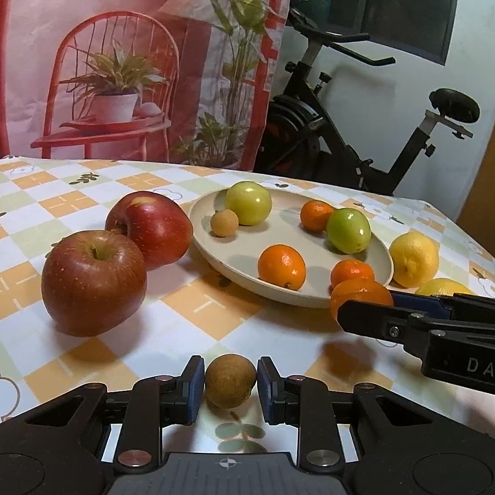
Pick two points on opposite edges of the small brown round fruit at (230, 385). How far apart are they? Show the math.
Actual size: about 2.8 cm
Endpoints: (230, 353), (230, 409)
Size in pixels = 409 - 353 = 56 px
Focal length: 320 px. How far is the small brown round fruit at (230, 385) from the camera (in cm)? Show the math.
Depth = focal length * actual size / size in pixels = 320 * 2.8 / 56 = 16.0 cm
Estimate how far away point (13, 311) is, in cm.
19.2
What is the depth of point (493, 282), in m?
0.352
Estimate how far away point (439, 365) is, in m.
0.108
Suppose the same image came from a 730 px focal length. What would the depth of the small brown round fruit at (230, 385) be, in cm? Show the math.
Depth = focal length * actual size / size in pixels = 730 * 2.8 / 56 = 36.5 cm
